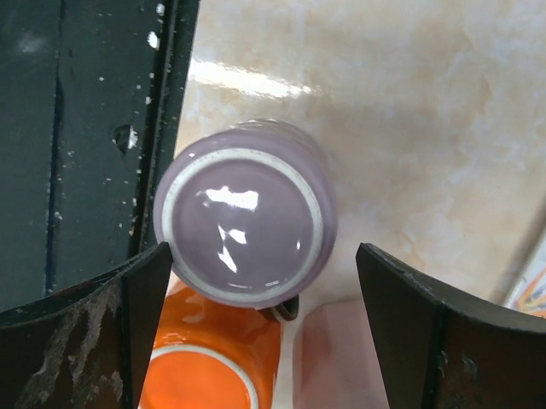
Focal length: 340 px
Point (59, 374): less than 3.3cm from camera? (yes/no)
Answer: no
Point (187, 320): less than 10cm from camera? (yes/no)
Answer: no
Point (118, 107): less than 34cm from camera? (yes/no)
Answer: yes
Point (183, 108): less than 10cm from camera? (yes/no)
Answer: no
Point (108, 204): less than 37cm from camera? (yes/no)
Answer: yes
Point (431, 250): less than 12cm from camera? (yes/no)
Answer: no
